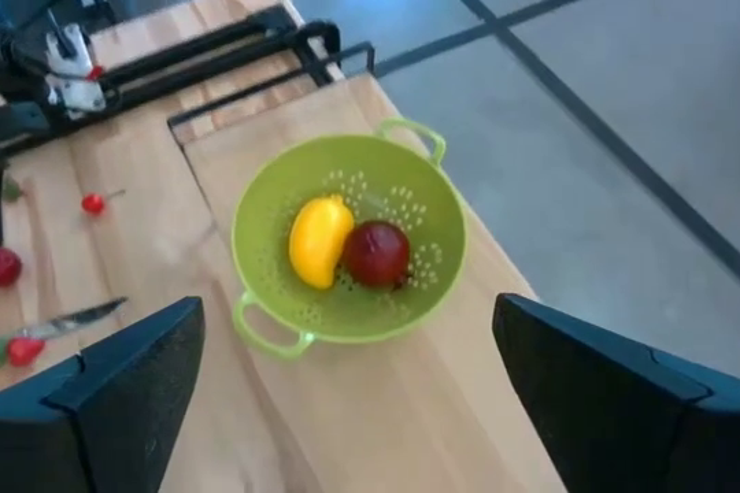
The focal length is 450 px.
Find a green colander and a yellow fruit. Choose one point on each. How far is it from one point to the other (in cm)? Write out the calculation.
Green colander: pixel (392, 184), depth ≈ 33.6 cm
Yellow fruit: pixel (325, 218), depth ≈ 32.0 cm
Gap in the image plane ≈ 5.7 cm
Depth gap = 33.6 − 32.0 = 1.6 cm
Total distance = √(gap in the image plane² + depth gap²) = √(5.7² + 1.6²) = 5.9 cm
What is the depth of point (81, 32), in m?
0.68
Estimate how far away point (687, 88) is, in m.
1.69
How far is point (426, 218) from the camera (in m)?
0.32
